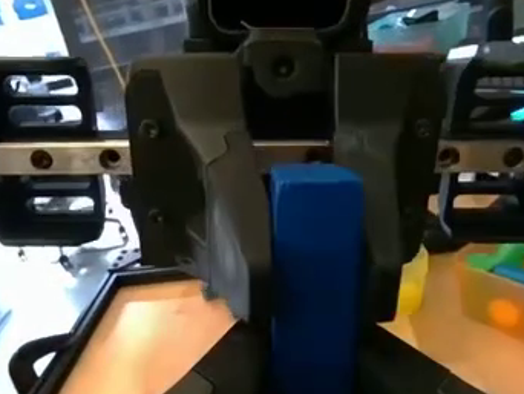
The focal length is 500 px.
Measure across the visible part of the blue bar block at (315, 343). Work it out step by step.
Actual size: about 1.4 cm
Edges: (273, 343), (354, 343)
Apparent size = 354 - 273 = 81 px
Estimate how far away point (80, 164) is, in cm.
14.9
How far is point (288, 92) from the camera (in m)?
0.15
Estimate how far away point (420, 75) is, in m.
0.13
